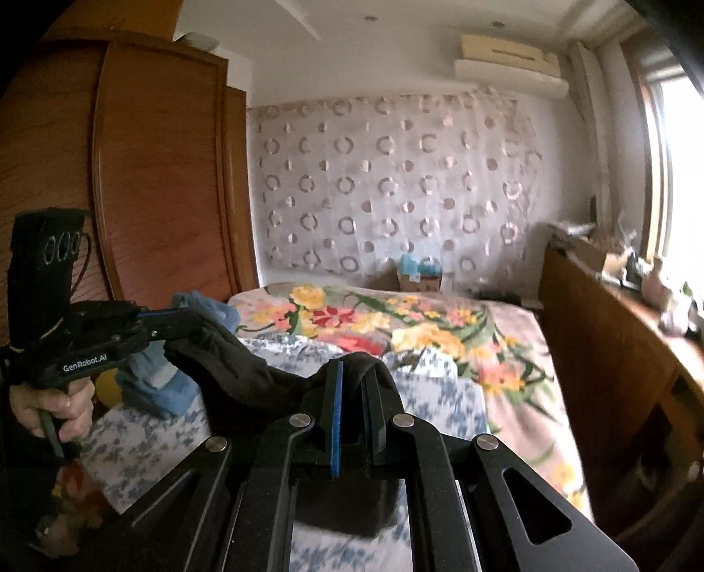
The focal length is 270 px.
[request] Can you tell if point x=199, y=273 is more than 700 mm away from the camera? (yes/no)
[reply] Yes
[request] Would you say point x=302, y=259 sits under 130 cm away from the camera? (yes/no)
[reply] No
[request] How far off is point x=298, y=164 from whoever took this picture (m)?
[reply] 1.972
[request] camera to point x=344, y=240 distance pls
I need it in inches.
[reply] 84.7
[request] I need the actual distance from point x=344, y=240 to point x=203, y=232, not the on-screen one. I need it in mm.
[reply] 1237
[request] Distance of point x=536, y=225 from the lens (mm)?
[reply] 1660
